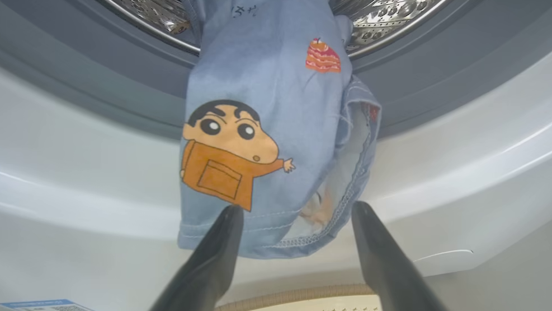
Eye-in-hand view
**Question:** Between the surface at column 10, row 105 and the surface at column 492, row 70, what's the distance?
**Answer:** roughly 0.219 m

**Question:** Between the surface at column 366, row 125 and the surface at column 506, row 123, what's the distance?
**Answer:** roughly 0.103 m

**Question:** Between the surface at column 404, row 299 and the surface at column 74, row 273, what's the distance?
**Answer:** roughly 0.252 m

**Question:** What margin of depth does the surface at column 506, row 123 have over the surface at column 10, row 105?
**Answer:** roughly 0.035 m

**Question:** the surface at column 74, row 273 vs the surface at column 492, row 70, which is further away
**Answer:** the surface at column 74, row 273

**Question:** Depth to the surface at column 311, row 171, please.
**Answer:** roughly 0.122 m

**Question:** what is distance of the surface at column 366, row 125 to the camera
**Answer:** roughly 0.135 m

